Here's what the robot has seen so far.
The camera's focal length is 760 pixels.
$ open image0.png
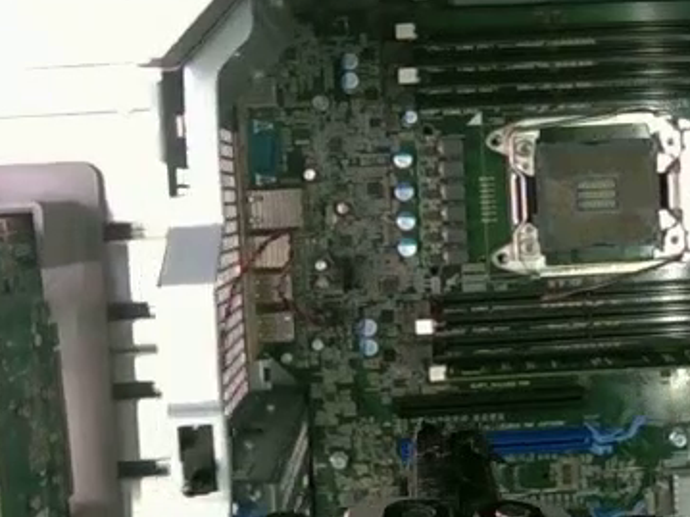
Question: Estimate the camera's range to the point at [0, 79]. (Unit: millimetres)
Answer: 386 millimetres from the camera.

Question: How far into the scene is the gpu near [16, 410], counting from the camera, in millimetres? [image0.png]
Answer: The camera is 329 millimetres from the gpu near [16, 410].

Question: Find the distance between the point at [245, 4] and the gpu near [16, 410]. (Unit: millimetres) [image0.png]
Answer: Estimated: 204 millimetres.

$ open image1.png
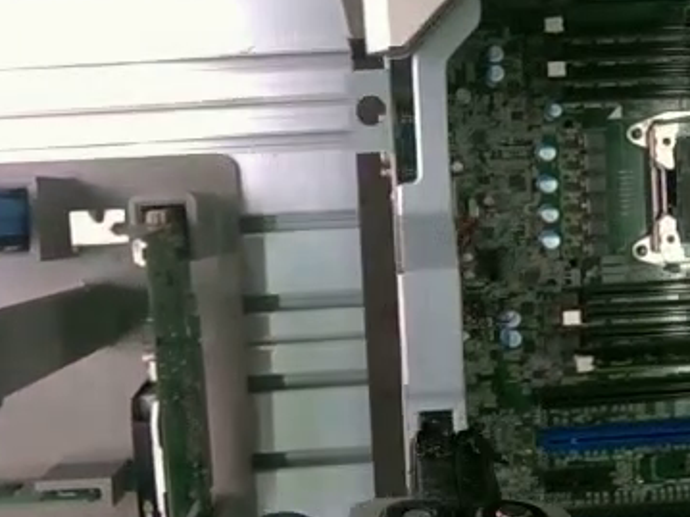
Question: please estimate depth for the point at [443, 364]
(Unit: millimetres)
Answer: Depth: 211 millimetres.

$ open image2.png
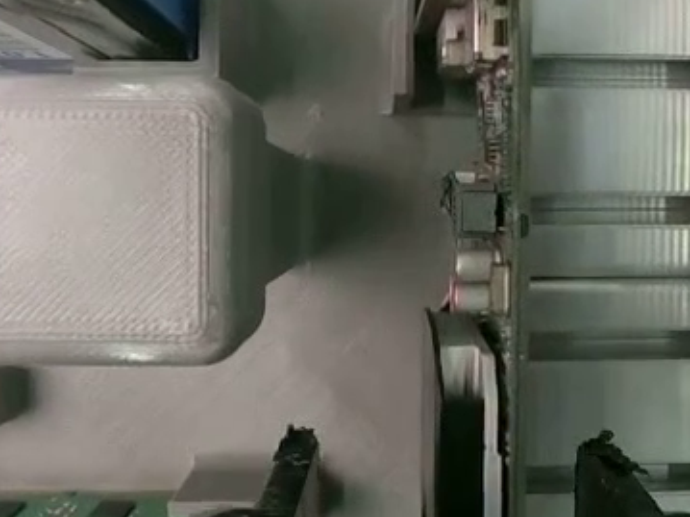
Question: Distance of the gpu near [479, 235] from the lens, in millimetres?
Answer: Roughly 143 millimetres.

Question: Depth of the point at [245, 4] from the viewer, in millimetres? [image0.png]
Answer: I'd estimate 221 millimetres.

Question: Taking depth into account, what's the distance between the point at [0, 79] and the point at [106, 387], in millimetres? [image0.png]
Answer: About 161 millimetres, straight-line.

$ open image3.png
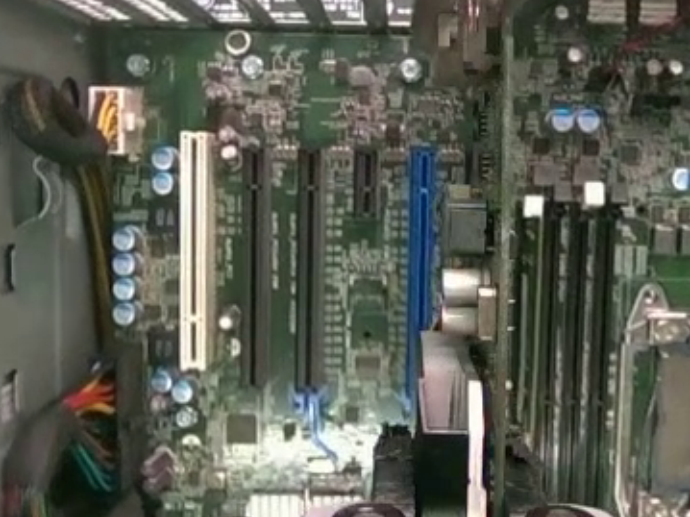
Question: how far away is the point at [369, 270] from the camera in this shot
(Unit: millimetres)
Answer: 285 millimetres or so.

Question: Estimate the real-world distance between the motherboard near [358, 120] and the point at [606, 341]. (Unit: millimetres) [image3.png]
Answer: 124 millimetres or so.

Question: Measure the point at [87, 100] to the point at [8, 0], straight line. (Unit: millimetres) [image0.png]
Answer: That's roughly 63 millimetres.

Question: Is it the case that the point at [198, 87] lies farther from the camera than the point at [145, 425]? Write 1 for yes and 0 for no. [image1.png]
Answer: 1

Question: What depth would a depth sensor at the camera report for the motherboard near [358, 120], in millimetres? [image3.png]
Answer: Roughly 280 millimetres.

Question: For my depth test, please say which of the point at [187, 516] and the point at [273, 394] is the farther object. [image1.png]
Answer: The more distant is the point at [273, 394].

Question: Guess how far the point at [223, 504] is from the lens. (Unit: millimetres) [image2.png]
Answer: About 198 millimetres.

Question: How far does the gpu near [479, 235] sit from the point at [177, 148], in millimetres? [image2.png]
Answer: Best guess: 82 millimetres.

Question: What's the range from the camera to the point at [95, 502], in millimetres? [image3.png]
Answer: Close to 264 millimetres.

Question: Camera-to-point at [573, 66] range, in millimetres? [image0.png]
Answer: Close to 345 millimetres.

